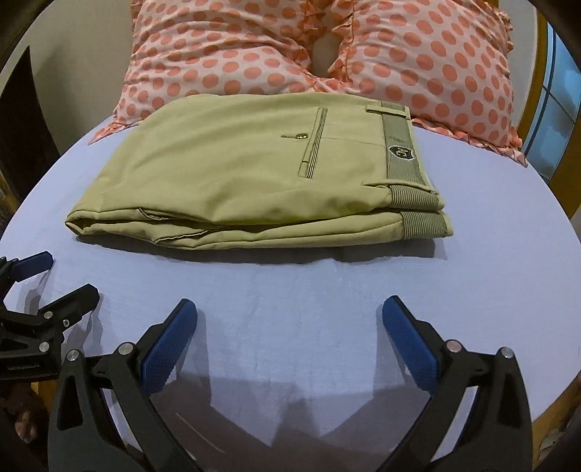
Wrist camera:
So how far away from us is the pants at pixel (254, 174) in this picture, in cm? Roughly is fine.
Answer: Roughly 15 cm.
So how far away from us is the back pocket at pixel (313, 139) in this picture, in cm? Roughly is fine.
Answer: Roughly 19 cm.
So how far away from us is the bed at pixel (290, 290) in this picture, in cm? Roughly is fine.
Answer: Roughly 12 cm.
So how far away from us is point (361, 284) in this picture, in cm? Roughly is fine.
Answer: Roughly 12 cm.
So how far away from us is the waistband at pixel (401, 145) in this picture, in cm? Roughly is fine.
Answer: Roughly 18 cm.
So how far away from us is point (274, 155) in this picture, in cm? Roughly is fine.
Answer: Roughly 17 cm.
